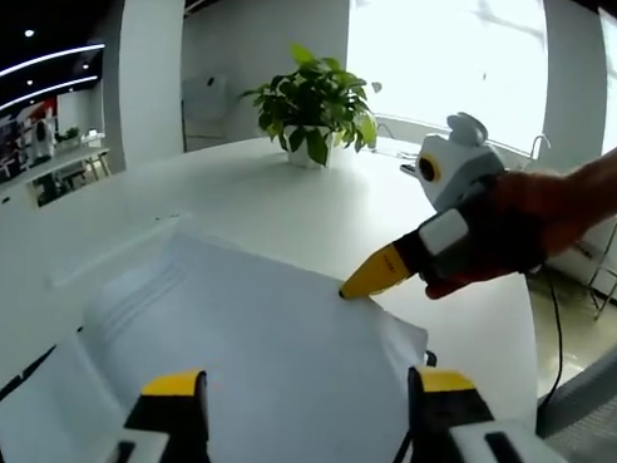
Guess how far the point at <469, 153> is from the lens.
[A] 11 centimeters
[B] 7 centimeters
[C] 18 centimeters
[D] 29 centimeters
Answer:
C
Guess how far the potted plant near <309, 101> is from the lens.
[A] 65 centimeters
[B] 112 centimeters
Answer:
A
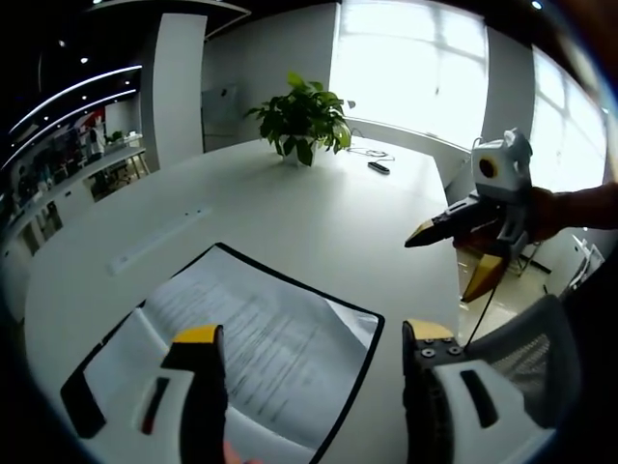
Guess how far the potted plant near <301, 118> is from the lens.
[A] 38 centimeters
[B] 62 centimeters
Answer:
B
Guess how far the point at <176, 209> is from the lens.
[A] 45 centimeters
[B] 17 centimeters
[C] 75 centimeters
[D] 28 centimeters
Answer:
A
